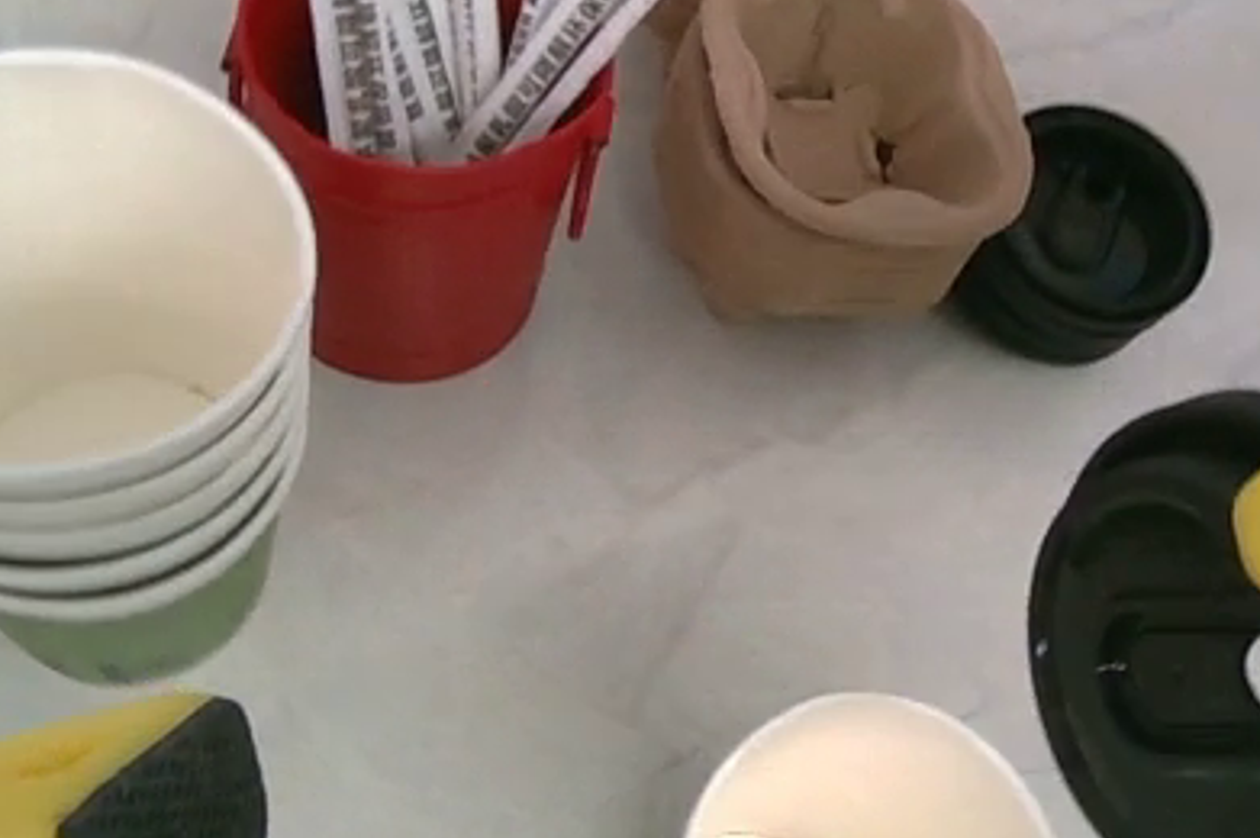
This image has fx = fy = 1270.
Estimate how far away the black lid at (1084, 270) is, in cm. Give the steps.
Real size ≈ 9.4 cm
Endpoints: (1047, 360), (1142, 131)
Size in pixels = sqrt((1142 - 1047)^2 + (360 - 131)^2) = 248 px
Depth = focal length * real size / size in pixels = 1270 * 9.4 / 248 = 48.1 cm
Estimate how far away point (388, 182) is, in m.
0.321
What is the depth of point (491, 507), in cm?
39.6
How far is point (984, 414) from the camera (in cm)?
47.2
